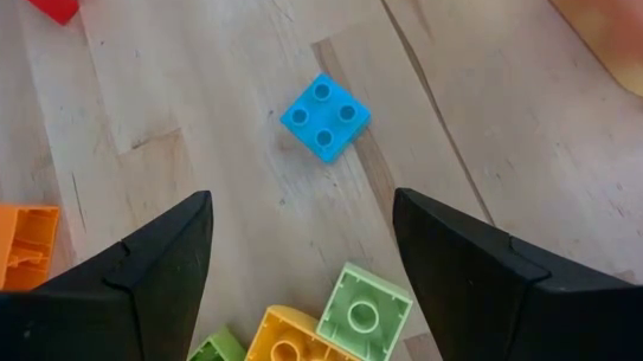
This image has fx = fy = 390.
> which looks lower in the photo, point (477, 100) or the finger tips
the finger tips
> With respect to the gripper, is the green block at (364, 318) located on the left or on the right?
right
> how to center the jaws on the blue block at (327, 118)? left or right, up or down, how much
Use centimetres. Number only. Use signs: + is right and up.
(+1.4, +0.3)
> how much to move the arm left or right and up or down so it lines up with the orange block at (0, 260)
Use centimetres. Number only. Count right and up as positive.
(-16.0, -7.6)
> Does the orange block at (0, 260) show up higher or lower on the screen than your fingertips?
lower
